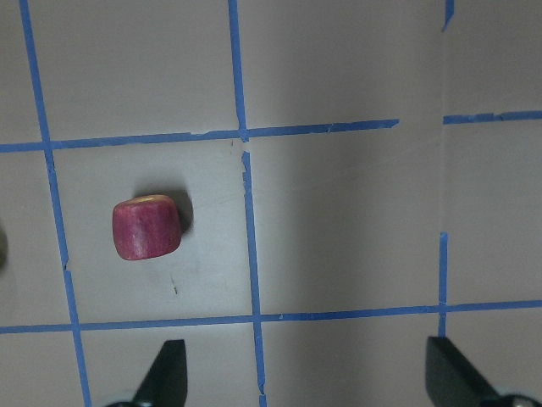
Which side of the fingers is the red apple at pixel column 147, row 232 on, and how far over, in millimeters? 150 millimeters left
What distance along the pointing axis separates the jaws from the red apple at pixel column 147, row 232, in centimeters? About 26.3 centimeters
